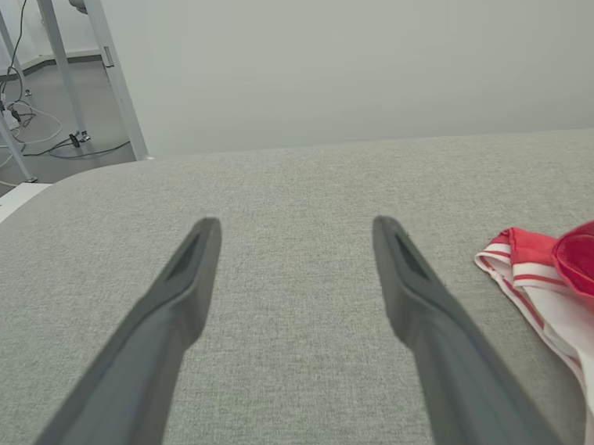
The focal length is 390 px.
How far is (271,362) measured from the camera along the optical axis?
8.85 inches

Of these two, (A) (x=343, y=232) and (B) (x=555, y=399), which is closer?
(B) (x=555, y=399)

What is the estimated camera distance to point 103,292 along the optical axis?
281 millimetres

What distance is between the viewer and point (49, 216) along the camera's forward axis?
1.284 ft

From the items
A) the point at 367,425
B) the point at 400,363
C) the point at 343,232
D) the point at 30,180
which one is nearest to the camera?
the point at 367,425

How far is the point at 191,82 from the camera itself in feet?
2.169

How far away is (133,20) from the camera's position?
60.1 centimetres

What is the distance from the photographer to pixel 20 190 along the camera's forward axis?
2.865ft

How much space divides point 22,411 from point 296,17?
1.960ft

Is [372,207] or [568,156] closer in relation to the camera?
[372,207]

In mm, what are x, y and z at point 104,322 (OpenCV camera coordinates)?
(-132, 69, 259)

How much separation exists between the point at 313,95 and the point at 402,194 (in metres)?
0.383

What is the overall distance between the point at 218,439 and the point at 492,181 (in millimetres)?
304

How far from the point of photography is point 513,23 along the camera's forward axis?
1.911 feet

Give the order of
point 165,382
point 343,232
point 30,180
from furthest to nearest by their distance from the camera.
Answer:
1. point 30,180
2. point 343,232
3. point 165,382

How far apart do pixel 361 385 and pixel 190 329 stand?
6.11 inches

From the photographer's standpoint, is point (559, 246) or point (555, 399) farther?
point (559, 246)

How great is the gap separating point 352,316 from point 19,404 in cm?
20.5

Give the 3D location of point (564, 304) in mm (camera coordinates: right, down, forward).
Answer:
(150, 46, 218)

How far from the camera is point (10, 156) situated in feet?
4.762

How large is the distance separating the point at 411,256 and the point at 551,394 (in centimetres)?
16.9

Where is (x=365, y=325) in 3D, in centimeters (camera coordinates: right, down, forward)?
(4.2, 6.3, 23.8)

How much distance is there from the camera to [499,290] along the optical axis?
250 mm
